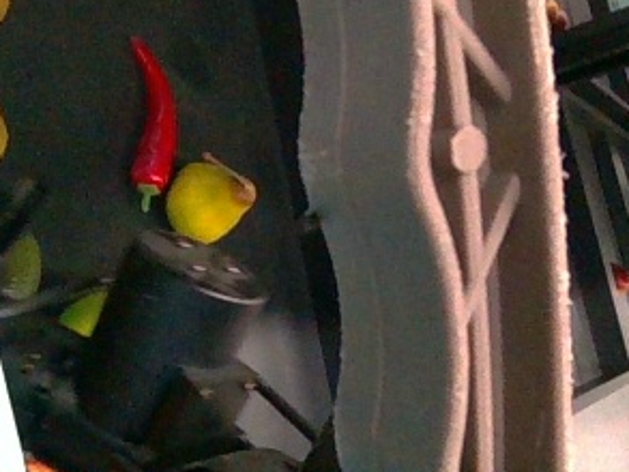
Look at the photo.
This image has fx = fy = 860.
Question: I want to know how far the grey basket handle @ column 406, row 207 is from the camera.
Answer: 66 mm

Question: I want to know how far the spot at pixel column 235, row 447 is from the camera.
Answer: 337 mm

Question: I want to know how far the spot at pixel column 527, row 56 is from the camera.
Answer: 71 mm

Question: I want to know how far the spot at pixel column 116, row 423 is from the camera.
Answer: 321 mm

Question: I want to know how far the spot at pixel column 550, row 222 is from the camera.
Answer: 71 mm

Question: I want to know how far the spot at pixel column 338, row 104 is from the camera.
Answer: 69 mm

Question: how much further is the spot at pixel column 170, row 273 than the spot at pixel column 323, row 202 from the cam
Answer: 250 mm

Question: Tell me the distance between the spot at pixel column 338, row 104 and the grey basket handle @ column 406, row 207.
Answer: 10 mm

